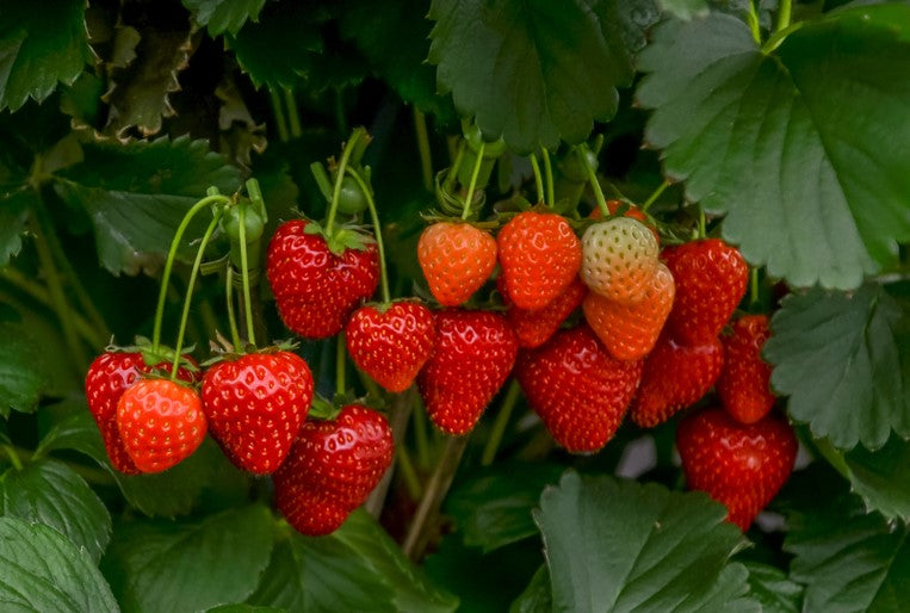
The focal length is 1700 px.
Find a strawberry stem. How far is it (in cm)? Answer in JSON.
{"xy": [191, 292], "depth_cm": 44.1}
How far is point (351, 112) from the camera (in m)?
0.56
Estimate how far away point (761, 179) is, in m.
0.44
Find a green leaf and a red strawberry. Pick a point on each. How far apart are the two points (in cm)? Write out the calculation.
Green leaf: at (637, 548), depth ≈ 50.2 cm
Red strawberry: at (333, 469), depth ≈ 47.1 cm
Gap across the image ≈ 9.1 cm
Depth gap = 50.2 − 47.1 = 3.1 cm
Straight-line distance = √(gap across the image² + depth gap²) = √(9.1² + 3.1²) = 9.6 cm
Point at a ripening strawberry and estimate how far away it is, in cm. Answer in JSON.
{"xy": [577, 388], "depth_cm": 48.3}
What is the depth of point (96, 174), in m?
0.52
